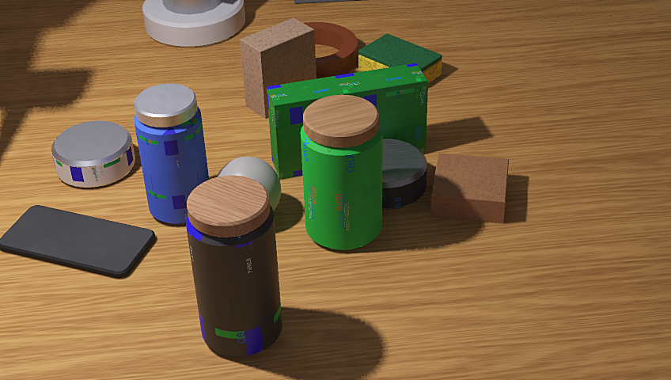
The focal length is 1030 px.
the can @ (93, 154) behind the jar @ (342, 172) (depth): 142 mm.
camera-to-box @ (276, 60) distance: 1153 mm.
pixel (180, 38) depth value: 1313 mm.
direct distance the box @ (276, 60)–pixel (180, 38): 213 mm.
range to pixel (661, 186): 1065 mm.
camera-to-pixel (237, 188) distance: 831 mm.
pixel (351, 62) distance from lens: 1263 mm.
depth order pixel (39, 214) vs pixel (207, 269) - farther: Pixel (39, 214).
